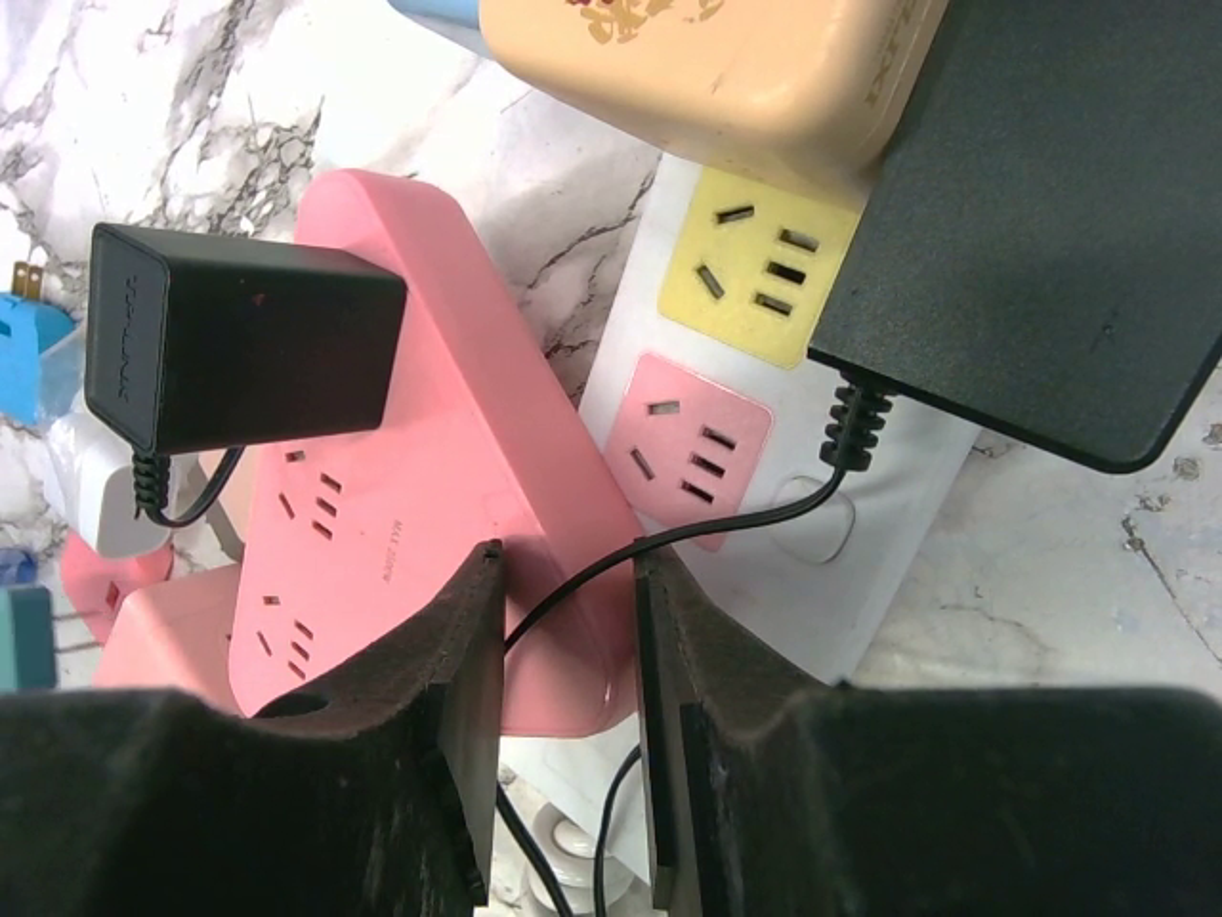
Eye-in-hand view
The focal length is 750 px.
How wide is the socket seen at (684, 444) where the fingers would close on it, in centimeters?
Roughly 3.2 centimeters.

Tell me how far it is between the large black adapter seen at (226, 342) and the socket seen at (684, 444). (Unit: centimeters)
8.7 centimeters or so.

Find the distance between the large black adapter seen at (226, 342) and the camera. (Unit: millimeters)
125 millimeters from the camera.

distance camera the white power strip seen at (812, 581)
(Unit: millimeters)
Maybe 178 millimeters.

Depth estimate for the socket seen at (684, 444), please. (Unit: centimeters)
15.6 centimeters or so.

